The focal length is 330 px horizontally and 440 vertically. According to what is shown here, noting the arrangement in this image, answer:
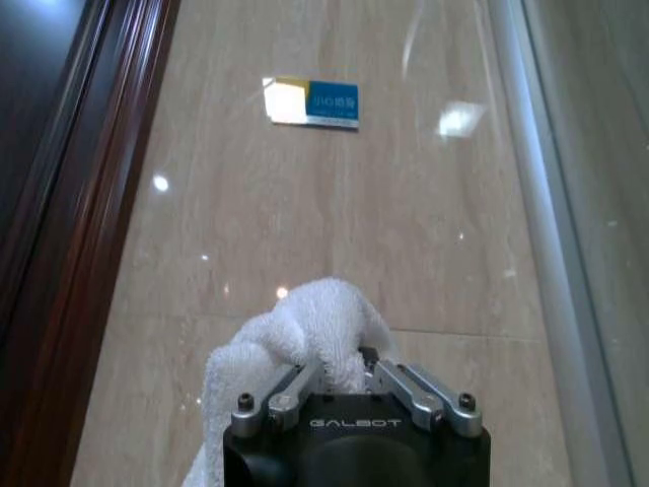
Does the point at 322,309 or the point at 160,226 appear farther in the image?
the point at 160,226

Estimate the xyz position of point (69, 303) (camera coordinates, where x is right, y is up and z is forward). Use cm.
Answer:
(-32.0, -5.3, 39.3)

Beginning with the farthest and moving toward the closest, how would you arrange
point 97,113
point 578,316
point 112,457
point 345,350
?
point 97,113 > point 578,316 > point 112,457 > point 345,350

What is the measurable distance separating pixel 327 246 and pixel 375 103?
0.662 feet

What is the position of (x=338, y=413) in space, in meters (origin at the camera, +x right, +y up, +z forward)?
(0.003, -0.050, 0.129)

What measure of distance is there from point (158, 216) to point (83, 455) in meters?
0.216

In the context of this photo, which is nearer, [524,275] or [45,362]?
[45,362]

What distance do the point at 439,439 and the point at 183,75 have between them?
533 millimetres

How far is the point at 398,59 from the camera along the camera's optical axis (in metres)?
0.549

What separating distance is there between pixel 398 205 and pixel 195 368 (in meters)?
0.305

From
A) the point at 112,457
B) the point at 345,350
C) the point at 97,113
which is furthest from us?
the point at 97,113

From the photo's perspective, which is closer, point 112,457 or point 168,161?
point 112,457

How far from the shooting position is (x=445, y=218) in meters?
0.461

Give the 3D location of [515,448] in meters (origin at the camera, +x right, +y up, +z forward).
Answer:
(0.215, -0.177, 0.375)

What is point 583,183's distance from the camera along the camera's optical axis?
479 millimetres

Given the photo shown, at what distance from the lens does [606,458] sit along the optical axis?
0.347 meters

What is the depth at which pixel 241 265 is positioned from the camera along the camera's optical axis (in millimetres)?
414

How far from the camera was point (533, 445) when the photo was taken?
37.6cm

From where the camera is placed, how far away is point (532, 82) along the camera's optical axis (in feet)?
1.724

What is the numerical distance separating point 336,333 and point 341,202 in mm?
294

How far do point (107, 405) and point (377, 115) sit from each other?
0.453 meters

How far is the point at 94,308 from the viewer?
1.253 feet

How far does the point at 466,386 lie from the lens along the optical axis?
392 mm
